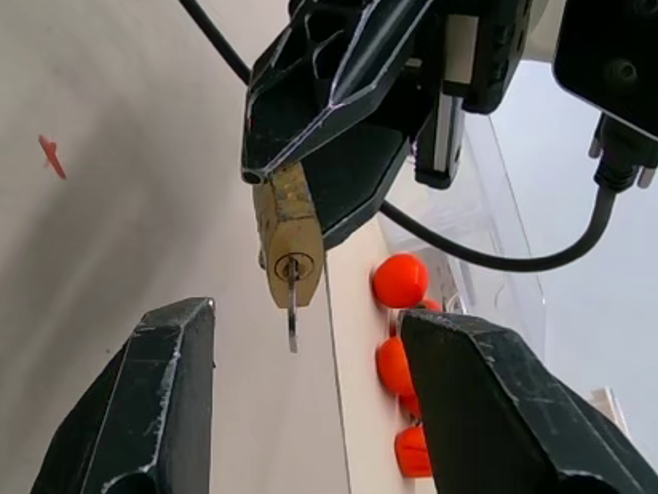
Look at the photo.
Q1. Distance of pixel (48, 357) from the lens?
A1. 17.2 cm

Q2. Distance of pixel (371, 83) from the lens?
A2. 12.2 cm

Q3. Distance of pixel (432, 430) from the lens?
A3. 9.8 cm

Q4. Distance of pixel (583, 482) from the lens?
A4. 6.3 cm

